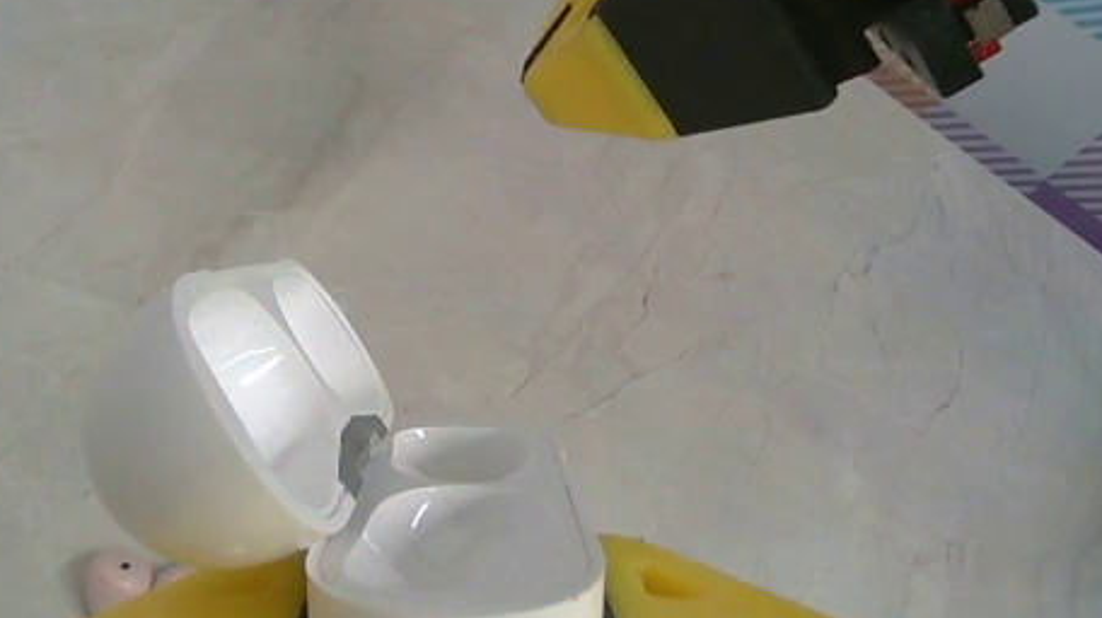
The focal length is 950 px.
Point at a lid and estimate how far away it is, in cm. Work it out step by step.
Pixel: (238, 416)
Edge pixels: (167, 290), (297, 549)
Size in the image = sqrt((297 - 167)^2 + (549 - 290)^2) = 290 px
Actual size: about 1.9 cm
Depth = focal length * actual size / size in the image = 950 * 1.9 / 290 = 6.2 cm
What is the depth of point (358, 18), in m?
0.43
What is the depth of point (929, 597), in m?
0.33
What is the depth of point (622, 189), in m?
0.42
